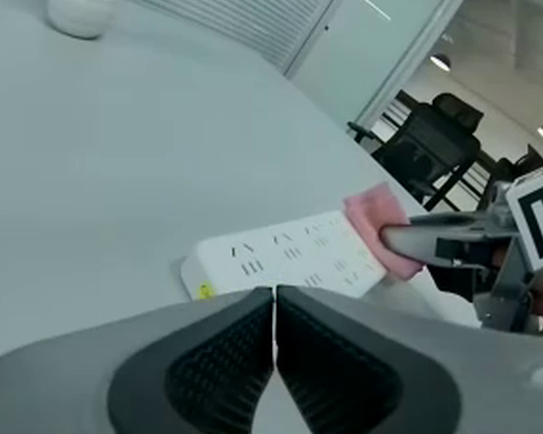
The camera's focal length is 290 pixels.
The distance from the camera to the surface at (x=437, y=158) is 66.0 inches.
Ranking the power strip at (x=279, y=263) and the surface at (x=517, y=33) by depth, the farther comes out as the surface at (x=517, y=33).
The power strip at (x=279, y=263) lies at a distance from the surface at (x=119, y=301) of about 4.1 inches.
